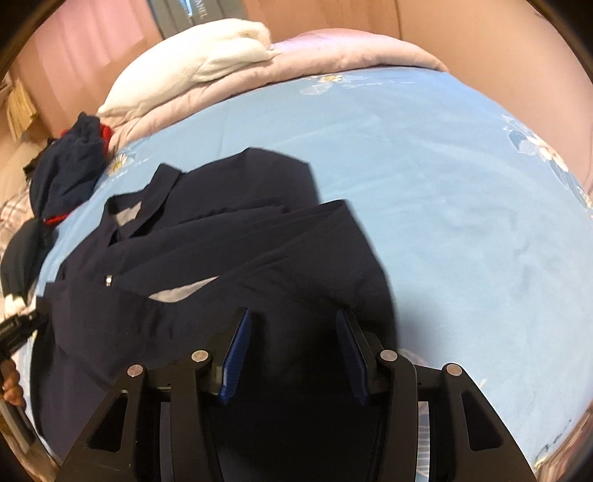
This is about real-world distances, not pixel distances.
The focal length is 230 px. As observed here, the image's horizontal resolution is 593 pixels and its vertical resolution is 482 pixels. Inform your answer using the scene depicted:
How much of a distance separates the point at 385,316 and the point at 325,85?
1.574ft

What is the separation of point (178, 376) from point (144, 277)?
6.04 inches

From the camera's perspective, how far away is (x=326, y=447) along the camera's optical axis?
9.6 centimetres

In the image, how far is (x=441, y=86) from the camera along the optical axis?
317 millimetres

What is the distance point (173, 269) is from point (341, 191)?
167 mm

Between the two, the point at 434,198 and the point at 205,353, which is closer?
the point at 205,353

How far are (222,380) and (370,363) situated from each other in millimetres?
52

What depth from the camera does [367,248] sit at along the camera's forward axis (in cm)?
16.0

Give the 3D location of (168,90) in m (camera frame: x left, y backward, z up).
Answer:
(0.328, -0.407, 0.424)

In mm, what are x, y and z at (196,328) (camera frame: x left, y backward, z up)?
(72, -149, -53)

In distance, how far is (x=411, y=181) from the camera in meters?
0.196

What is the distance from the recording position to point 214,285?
0.161 meters

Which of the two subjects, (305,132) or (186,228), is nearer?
(186,228)

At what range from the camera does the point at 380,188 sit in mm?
200

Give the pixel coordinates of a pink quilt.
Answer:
(334,56)

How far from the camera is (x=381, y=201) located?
0.627ft

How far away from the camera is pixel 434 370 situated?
0.068 m

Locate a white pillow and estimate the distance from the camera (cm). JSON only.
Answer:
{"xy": [193, 71], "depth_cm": 38.5}

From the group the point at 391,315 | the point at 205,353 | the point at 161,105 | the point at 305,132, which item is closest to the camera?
the point at 205,353
